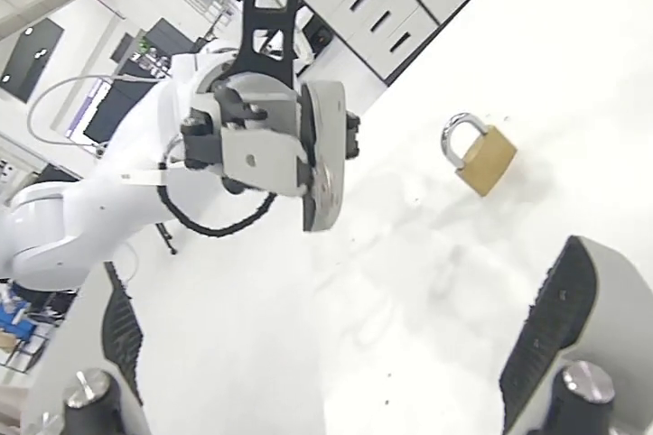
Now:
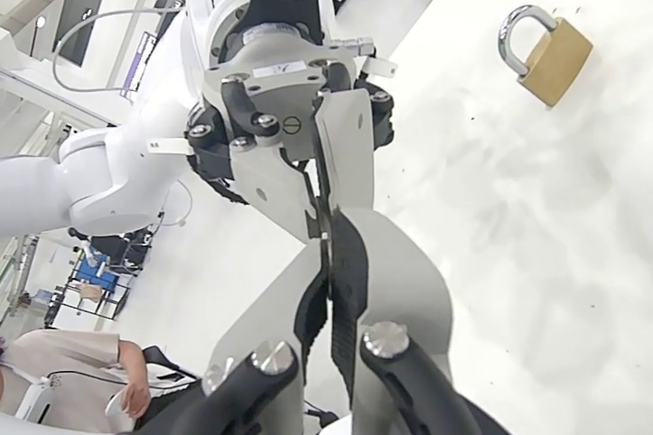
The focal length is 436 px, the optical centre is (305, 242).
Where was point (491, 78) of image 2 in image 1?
[432, 164]
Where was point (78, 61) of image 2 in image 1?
[23, 98]
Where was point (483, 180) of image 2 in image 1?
[423, 253]
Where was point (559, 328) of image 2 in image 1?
[488, 389]
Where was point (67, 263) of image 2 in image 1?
out of view
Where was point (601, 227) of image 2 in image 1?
[522, 302]
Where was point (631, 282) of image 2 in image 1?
hidden
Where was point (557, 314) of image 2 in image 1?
[486, 377]
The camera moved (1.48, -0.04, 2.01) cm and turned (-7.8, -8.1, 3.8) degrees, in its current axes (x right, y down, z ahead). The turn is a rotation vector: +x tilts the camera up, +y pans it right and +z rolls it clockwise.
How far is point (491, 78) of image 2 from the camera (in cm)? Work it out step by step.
Same point in image 1: (432, 164)
Lens distortion: small
Corrected for the turn = (432, 164) rotated by (7.8, 8.1, -3.8) degrees = (500, 83)
Parallax in x = 500 - 491 = 9 px, too small to triangulate
Depth by eye ≈ 34.6 cm
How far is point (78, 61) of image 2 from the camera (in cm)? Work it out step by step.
Same point in image 1: (23, 98)
Lens distortion: too large to triangulate
Depth by eye ≈ 501.2 cm
